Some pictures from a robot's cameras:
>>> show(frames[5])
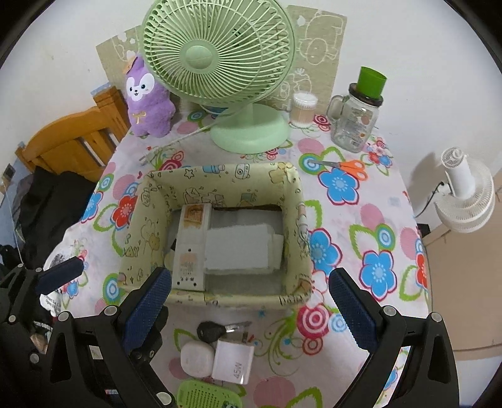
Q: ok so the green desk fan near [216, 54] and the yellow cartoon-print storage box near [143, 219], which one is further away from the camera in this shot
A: yellow cartoon-print storage box
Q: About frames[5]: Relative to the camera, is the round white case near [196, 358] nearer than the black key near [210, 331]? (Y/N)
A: Y.
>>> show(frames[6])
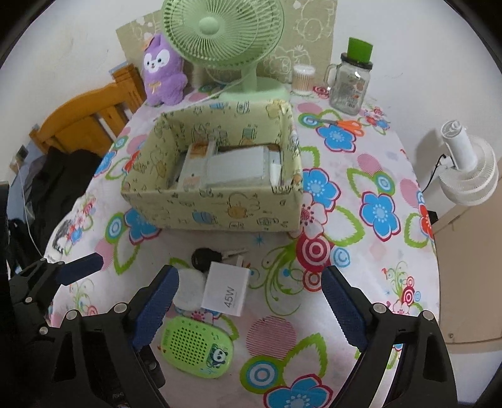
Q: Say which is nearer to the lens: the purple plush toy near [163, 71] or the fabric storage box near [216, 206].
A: fabric storage box
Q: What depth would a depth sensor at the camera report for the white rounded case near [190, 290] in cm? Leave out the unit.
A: 21.1
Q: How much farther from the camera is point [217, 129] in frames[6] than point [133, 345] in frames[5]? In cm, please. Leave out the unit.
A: 21.3
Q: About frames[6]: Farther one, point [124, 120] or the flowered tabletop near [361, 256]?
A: point [124, 120]
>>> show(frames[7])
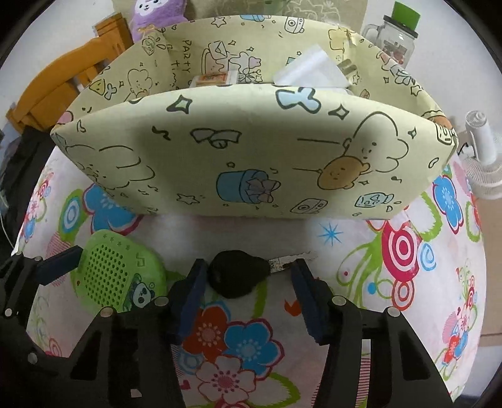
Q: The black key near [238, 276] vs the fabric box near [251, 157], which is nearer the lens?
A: fabric box
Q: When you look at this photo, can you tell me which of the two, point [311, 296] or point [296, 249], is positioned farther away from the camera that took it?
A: point [296, 249]
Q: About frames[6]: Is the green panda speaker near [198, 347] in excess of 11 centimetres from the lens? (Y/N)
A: Y.
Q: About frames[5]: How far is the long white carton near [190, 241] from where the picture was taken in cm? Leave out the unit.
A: 24.6
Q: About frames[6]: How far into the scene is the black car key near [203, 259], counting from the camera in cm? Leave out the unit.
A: 24.2
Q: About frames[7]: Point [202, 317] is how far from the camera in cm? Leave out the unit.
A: 11.3
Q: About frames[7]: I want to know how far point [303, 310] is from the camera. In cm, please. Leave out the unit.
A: 8.8
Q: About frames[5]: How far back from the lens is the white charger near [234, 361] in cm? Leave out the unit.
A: 18.6
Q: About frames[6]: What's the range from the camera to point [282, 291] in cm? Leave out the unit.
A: 22.1
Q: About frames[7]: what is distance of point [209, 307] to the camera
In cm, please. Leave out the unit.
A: 11.5
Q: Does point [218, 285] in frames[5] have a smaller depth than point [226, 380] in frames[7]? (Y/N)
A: N.
